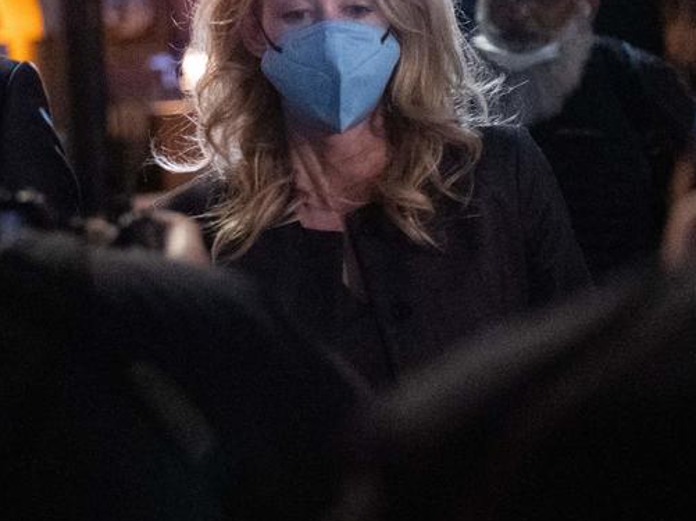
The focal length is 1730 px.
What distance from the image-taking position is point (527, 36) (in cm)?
642

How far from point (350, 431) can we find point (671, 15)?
2498 centimetres

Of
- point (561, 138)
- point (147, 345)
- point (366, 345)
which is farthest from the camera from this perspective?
point (561, 138)

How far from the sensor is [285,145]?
3.84m

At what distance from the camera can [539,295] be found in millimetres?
3579

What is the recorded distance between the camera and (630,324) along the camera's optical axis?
46.7 inches

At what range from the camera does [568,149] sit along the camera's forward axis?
6.02m

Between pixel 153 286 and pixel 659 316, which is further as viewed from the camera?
pixel 153 286

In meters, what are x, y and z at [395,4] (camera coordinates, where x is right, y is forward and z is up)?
(0.10, 3.73, 0.55)

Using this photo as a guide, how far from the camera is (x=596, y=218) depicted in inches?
234

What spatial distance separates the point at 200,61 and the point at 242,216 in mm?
728

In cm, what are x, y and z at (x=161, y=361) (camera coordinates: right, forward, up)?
(-19, 173, -10)

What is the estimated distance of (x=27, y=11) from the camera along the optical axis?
30894 mm

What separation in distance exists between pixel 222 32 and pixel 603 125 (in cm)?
237

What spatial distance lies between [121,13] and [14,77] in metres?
29.9

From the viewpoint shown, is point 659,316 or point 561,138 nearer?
point 659,316

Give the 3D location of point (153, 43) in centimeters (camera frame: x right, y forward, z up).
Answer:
(-375, 3313, 418)

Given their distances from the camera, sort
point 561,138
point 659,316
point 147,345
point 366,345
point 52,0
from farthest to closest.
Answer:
1. point 52,0
2. point 561,138
3. point 366,345
4. point 147,345
5. point 659,316

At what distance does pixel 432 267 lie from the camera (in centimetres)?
346

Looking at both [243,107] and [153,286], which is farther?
[243,107]

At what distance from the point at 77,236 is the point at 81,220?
0.25 feet

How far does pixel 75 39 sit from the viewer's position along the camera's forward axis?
28.4 ft

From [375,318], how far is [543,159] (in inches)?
23.8
